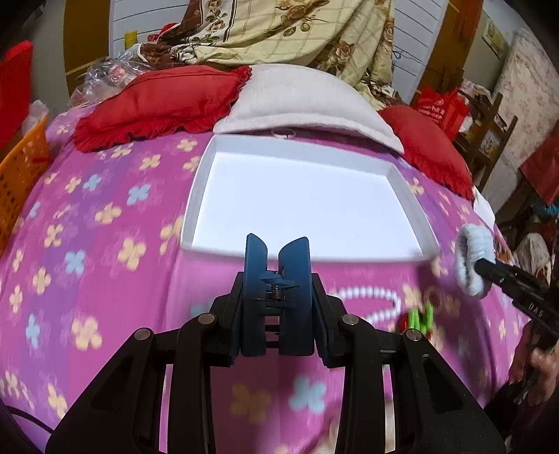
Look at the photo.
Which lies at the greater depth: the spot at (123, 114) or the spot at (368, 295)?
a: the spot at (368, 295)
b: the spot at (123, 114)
b
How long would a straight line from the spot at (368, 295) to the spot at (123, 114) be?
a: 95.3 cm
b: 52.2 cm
b
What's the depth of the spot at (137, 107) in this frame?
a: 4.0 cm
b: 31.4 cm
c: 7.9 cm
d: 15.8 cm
b
